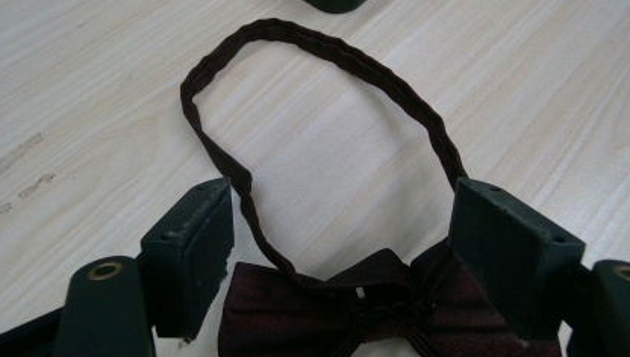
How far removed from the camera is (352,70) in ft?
0.58

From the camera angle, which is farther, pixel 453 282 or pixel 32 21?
pixel 32 21

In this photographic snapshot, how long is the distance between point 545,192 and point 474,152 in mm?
36

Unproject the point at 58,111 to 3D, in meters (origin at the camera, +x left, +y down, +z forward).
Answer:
(0.140, -0.037, 0.177)

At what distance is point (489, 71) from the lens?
17.8 cm

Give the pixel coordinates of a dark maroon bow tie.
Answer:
(356, 307)

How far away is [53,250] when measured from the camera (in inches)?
5.85

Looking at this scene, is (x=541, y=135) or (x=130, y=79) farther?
(x=130, y=79)

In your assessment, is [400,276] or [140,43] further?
[140,43]

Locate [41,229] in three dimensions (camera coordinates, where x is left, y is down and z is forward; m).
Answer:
(0.128, 0.024, 0.152)

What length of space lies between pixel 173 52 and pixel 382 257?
0.543 feet

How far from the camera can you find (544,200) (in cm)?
15.0

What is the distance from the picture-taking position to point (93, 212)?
155 millimetres

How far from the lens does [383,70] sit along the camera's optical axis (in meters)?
0.17

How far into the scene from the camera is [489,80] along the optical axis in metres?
0.18

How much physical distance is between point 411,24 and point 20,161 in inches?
8.83

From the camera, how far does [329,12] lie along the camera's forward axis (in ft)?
0.65

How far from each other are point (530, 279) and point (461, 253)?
0.02 m
